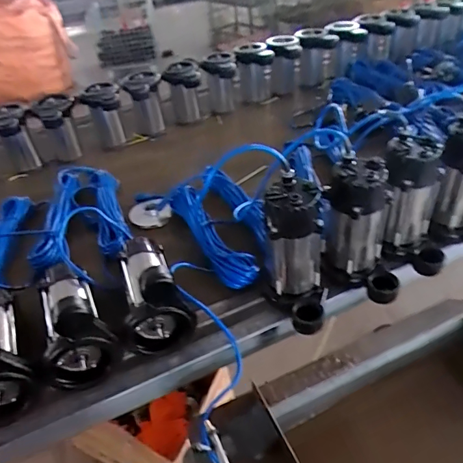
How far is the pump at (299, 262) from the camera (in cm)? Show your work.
Endpoints: (290, 168), (301, 334)
Physical span: about 28.0 cm
Span in pixels = sqrt((301 - 290)^2 + (334 - 168)^2) = 166 px
Focal length: about 410 px
Depth = focal length * physical span / span in pixels = 410 * 28.0 / 166 = 69.2 cm
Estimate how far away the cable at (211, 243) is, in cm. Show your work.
Endpoints: (186, 183), (253, 283)
Physical span: about 26.9 cm
Span in pixels = sqrt((253 - 186)^2 + (283 - 183)^2) = 120 px
Depth = focal length * physical span / span in pixels = 410 * 26.9 / 120 = 91.9 cm
